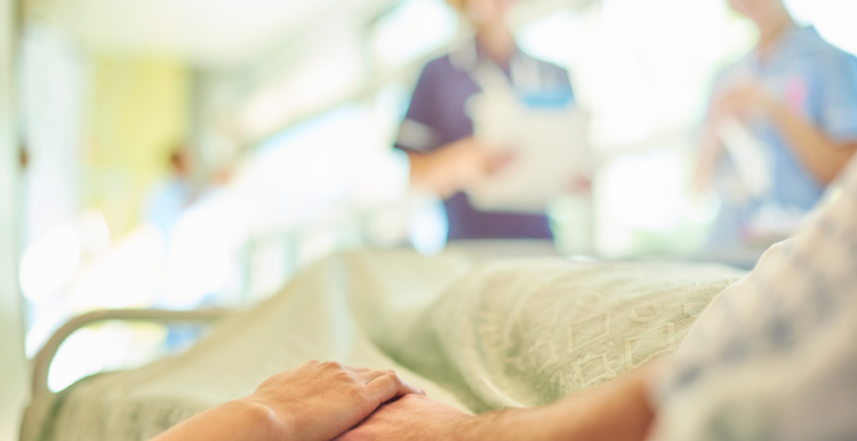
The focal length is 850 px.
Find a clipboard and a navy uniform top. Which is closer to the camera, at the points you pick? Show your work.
Clipboard: at (530, 150), depth ≈ 214.6 cm
Navy uniform top: at (455, 123), depth ≈ 252.7 cm
Comparison: 214.6 < 252.7
Answer: clipboard
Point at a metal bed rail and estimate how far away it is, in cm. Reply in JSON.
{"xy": [110, 315], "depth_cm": 182.0}
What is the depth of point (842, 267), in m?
0.969
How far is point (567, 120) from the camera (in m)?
2.194
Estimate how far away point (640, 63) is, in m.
3.521
